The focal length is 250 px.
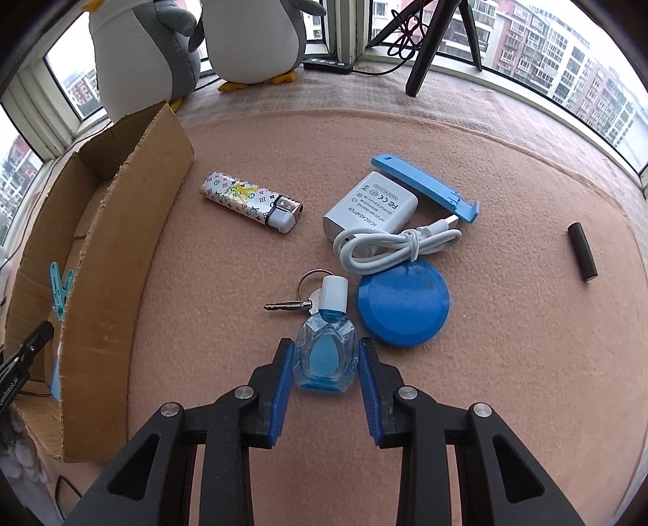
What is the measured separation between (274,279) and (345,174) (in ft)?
0.299

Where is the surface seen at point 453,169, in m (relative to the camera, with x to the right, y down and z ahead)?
(0.104, -0.091, 0.169)

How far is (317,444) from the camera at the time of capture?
0.110 meters

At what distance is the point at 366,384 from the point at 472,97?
1.207ft

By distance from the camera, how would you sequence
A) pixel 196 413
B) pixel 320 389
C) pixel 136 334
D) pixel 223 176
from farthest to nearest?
pixel 223 176
pixel 136 334
pixel 320 389
pixel 196 413

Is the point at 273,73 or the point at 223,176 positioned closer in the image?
the point at 223,176

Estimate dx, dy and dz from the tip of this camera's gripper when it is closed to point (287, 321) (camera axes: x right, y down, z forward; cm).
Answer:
(-2.2, -1.4, 0.4)

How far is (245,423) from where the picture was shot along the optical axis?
0.066 meters

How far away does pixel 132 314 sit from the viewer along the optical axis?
0.128 meters

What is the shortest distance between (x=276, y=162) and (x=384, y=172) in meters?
0.083

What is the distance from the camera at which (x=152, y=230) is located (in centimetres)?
14.3

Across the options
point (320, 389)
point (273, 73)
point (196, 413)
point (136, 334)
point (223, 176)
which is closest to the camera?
point (196, 413)

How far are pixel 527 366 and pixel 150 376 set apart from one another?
24.2 centimetres

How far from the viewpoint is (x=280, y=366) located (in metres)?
0.092

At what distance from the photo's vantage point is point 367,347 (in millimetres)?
106

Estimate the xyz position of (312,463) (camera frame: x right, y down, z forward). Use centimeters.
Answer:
(-0.6, 9.6, 10.5)

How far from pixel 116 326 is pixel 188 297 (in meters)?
0.053

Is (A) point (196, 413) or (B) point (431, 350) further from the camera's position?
(B) point (431, 350)

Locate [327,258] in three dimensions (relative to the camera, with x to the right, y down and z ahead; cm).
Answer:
(0.2, -1.3, 14.6)

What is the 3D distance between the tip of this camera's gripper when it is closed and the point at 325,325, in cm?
2.5

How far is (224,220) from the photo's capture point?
0.160 meters

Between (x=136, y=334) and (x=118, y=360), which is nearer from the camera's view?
(x=118, y=360)

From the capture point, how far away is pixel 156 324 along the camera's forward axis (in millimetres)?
135

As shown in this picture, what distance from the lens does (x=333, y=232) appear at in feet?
0.453

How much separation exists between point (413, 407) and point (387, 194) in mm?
111

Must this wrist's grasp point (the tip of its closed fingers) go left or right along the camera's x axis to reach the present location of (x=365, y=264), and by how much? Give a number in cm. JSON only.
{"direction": "right", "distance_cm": 1.9}

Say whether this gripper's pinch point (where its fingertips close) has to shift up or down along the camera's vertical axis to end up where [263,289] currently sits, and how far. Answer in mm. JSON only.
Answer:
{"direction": "up", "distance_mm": 32}
